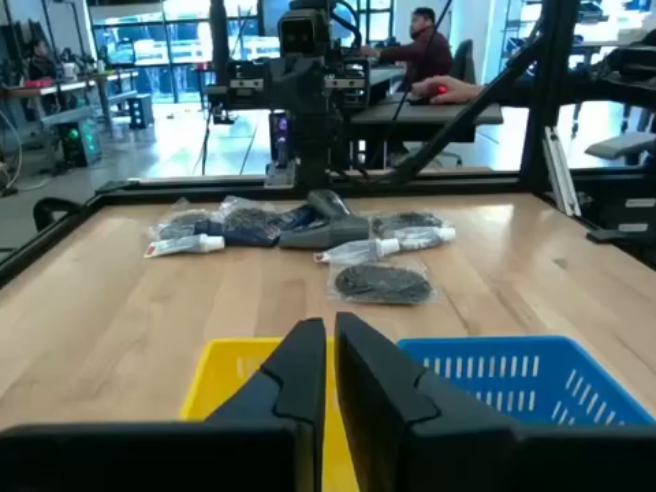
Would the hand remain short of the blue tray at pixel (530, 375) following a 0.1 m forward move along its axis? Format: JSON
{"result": true}
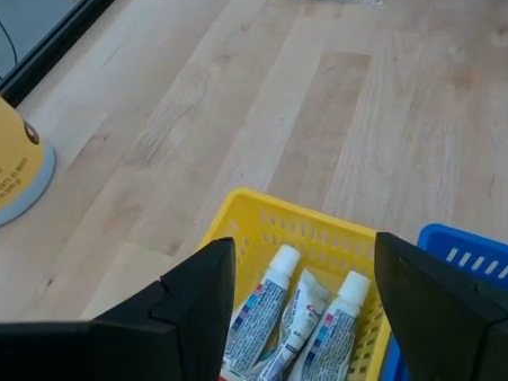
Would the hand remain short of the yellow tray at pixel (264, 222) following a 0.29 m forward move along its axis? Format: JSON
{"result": false}
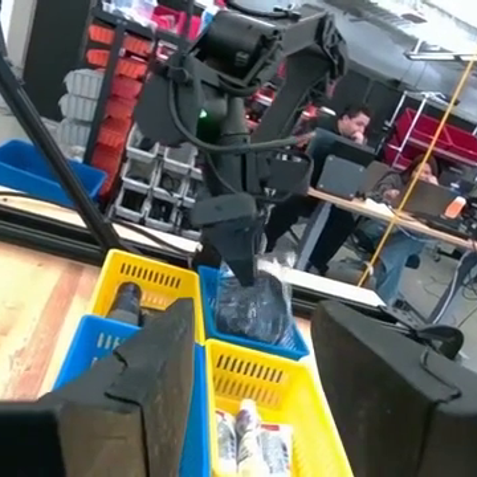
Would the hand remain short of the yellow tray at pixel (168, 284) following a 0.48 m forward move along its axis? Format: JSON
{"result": false}
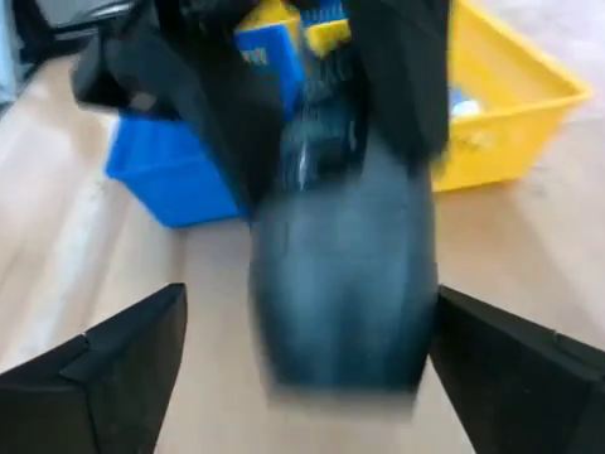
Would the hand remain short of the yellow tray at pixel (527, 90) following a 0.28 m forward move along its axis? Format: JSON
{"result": false}
